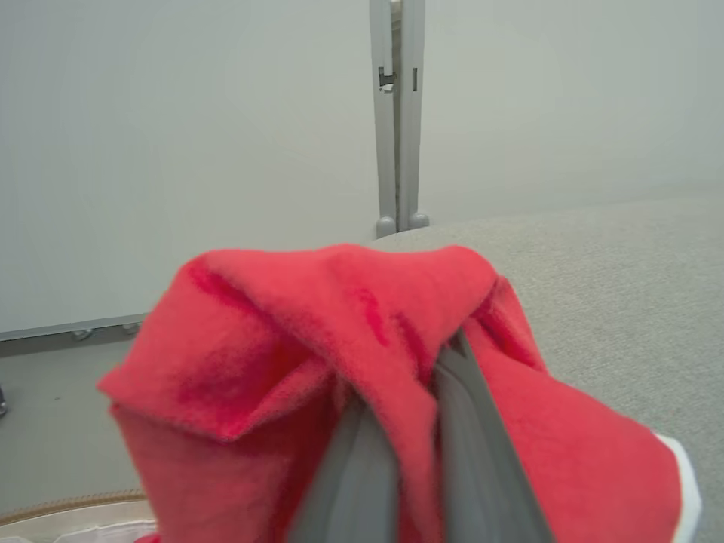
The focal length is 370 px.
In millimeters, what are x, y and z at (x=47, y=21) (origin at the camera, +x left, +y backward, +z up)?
(444, -561, 353)

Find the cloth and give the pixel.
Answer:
(303,323)

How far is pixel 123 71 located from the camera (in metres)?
0.60

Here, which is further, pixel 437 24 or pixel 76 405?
pixel 76 405

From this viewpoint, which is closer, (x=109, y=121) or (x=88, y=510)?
(x=88, y=510)

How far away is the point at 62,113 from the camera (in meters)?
0.62

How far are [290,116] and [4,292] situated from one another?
669mm

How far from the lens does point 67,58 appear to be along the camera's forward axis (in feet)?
1.92

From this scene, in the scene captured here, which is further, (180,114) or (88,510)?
(180,114)

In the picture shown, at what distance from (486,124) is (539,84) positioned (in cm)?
11.3

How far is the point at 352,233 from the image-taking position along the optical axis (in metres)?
0.77

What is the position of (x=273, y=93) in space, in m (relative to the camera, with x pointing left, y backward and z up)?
(0.142, -0.633, 0.289)

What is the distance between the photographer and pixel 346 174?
71.2 cm

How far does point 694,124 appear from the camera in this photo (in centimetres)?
68.0

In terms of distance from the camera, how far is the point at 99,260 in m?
0.76

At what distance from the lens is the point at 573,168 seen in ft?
2.38

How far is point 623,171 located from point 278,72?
0.70 metres

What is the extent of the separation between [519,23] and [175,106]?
0.57 metres
